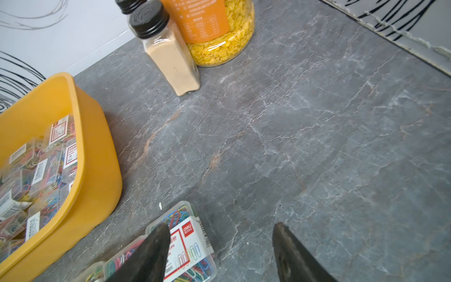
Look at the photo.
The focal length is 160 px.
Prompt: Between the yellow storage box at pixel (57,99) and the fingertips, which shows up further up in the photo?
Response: the yellow storage box at pixel (57,99)

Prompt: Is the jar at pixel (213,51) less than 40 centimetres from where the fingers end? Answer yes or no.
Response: yes

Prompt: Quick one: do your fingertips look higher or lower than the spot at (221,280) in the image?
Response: higher

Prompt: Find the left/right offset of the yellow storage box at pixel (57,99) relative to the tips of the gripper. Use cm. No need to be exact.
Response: left 28

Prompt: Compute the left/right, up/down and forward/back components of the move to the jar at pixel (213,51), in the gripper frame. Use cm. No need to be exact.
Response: left 1, up 9, forward 20

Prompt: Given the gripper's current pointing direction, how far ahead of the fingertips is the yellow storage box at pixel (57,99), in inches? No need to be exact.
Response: 8

